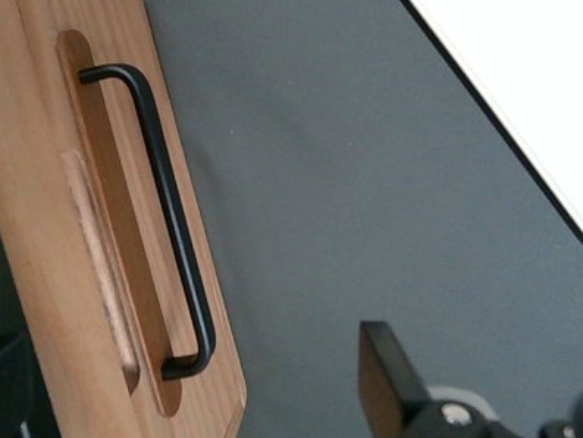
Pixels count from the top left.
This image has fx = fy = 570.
How much reach is still needed along the approach axis to get level with the black handle @ [178, 368]? A rough figure will do.
Approximately 14 centimeters.

Camera view: the black handle @ [178, 368] left or right of the gripper?
Left!

Based on the wrist camera, what up or down move of the end effector aligns it with the black handle @ [178, 368]? A rough figure will do.
Shift 9 centimeters down to line up.

